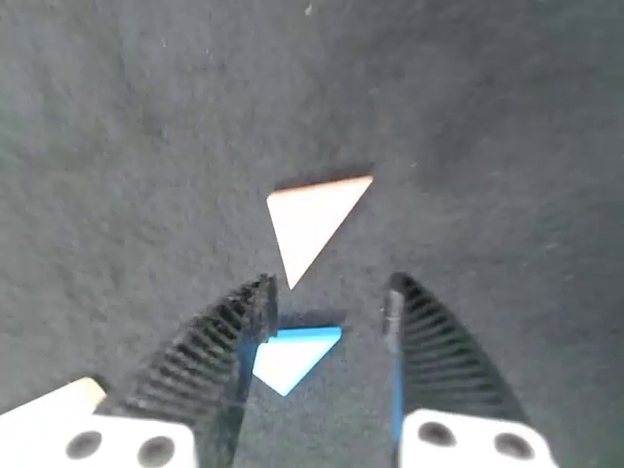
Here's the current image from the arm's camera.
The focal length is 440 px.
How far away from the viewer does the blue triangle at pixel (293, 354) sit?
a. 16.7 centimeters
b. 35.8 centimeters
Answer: a
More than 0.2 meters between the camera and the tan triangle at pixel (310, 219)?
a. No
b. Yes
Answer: a
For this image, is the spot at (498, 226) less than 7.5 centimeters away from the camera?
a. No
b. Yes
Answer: a
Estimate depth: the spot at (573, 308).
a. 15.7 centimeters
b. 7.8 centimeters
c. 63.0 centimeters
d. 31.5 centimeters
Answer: a
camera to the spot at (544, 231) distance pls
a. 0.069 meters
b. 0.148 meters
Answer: b
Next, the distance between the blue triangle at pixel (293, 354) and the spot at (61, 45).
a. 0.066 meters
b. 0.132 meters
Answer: b
